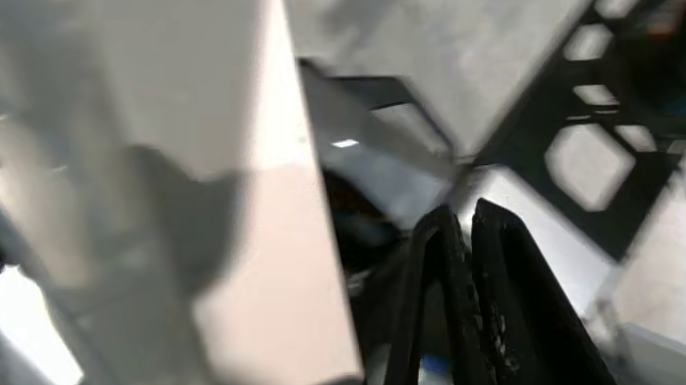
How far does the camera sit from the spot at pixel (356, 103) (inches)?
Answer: 28.6 in, roughly.
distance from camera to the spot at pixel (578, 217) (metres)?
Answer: Roughly 0.487 m.
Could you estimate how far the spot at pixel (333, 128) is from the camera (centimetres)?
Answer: 69.7 cm.
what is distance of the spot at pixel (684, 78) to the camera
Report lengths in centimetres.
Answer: I'd say 44.6 cm.
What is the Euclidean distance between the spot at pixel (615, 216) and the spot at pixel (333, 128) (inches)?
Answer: Estimated: 12.3 in.
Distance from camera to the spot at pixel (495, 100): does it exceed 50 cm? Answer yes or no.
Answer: Yes.
